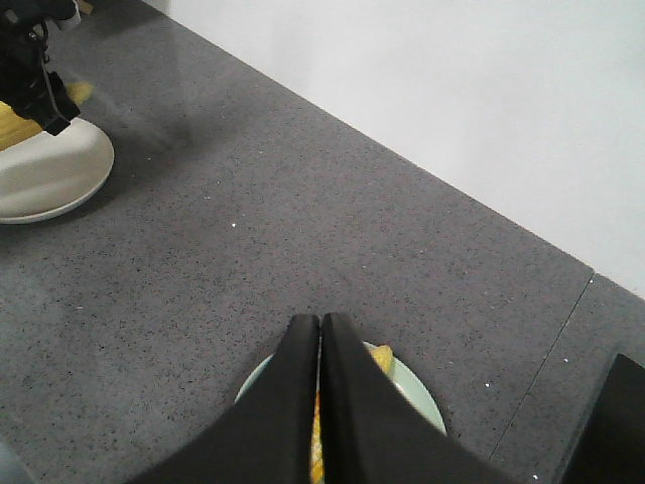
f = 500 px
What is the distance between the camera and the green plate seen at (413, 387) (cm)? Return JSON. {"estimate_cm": 48.5}
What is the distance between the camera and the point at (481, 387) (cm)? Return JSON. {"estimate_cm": 52.2}
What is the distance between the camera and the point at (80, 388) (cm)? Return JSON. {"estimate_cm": 46.8}
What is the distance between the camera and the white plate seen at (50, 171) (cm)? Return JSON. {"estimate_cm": 63.6}
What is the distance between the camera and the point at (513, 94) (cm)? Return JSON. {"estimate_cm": 59.8}
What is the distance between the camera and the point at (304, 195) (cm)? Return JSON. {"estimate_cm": 67.9}
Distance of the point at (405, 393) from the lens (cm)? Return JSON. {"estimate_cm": 48.6}
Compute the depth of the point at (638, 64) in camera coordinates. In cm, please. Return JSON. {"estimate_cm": 50.1}
